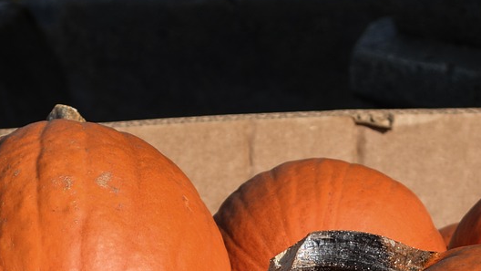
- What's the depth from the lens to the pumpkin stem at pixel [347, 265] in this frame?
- 0.966 meters
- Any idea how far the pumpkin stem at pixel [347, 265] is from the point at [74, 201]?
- 0.160 meters
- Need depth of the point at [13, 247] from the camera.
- 0.969 meters
